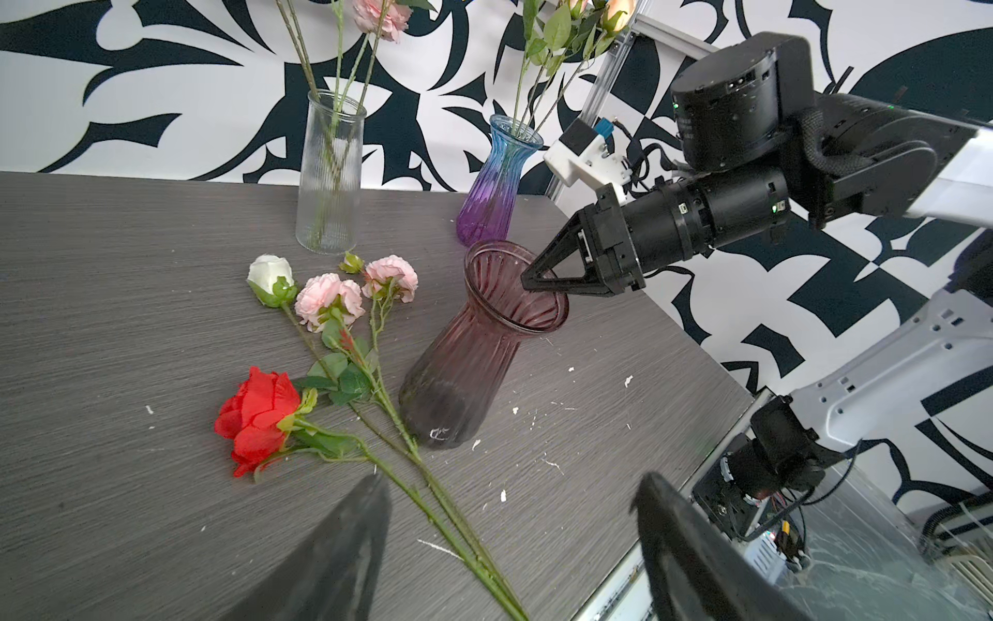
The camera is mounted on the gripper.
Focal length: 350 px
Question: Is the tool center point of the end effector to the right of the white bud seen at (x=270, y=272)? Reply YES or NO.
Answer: YES

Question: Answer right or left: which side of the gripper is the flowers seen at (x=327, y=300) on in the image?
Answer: left

